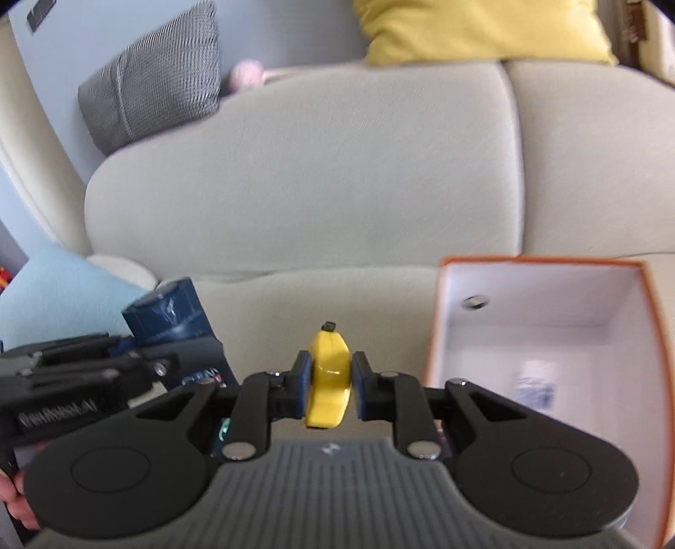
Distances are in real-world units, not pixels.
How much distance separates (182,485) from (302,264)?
1.437 ft

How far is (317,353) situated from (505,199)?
1.138ft

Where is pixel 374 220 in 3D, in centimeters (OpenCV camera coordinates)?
(4.2, -8.9, 42.0)

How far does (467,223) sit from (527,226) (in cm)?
9.8

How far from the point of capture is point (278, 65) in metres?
0.406

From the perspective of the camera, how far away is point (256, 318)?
388mm

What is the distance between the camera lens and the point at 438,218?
0.389 m

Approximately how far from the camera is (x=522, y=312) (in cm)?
29.1

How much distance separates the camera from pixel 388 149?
0.362 m

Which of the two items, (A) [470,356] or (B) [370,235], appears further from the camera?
(B) [370,235]

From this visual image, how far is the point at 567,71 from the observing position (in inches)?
9.75

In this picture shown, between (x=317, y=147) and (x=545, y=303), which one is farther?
(x=317, y=147)

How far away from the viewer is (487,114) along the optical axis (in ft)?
1.000

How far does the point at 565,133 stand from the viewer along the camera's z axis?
0.288 metres

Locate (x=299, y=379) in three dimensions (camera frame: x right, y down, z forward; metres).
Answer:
(-0.014, 0.030, 0.098)

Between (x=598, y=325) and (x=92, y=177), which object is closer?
(x=598, y=325)

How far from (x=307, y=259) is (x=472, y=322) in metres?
0.261

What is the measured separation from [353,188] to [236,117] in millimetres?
210

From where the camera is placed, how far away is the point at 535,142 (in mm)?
311

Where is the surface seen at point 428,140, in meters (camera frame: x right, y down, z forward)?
(0.102, -0.175, 0.340)

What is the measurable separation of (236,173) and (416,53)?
1.028 ft
